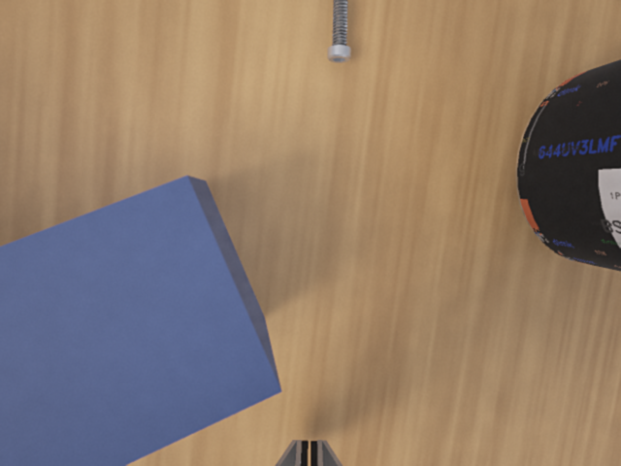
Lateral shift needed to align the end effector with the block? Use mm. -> left by 37
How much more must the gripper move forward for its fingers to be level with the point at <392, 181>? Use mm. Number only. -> 13
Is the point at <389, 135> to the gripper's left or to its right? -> right
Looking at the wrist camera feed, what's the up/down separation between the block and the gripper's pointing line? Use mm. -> up by 62
